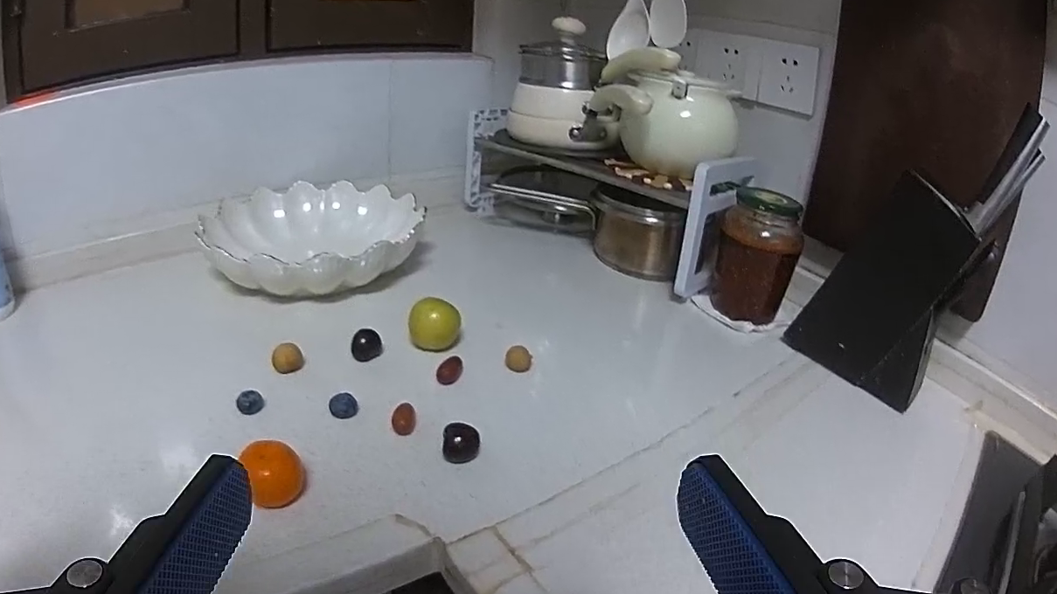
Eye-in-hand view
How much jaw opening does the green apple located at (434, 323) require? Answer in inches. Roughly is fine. 2
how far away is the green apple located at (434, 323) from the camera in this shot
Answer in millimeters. 485
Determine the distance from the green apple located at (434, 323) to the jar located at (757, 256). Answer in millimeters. 360
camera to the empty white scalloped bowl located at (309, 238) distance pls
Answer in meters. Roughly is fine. 0.73
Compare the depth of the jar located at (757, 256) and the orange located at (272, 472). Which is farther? jar
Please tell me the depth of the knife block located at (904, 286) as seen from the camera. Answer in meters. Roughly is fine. 0.40
